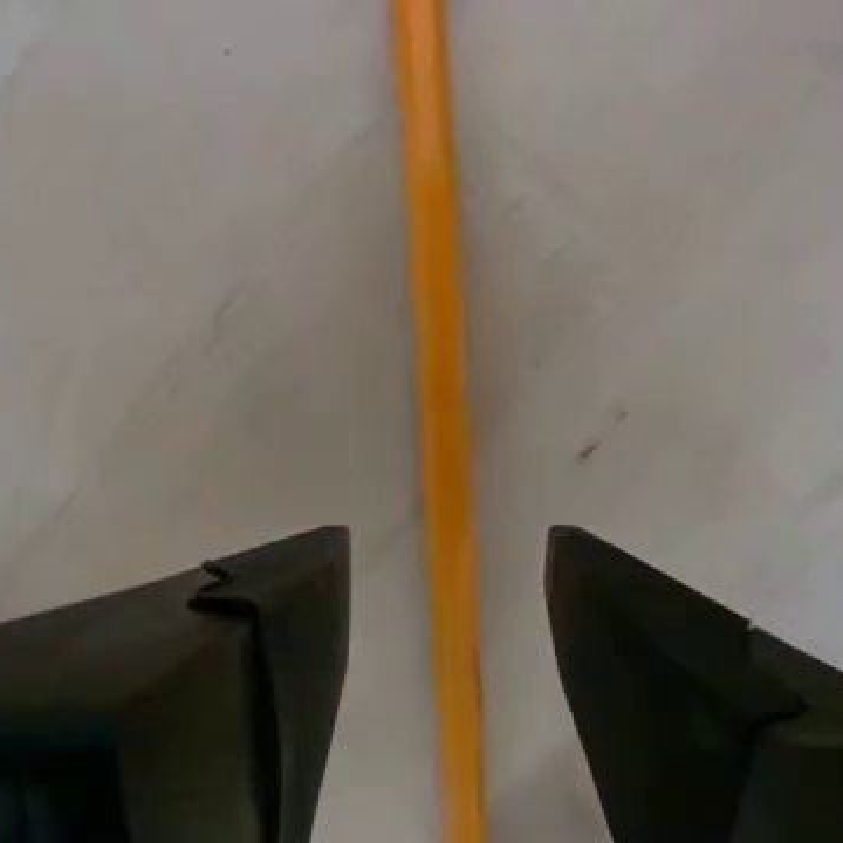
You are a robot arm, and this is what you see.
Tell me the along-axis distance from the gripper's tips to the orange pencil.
0.024 metres
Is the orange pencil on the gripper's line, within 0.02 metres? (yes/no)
no
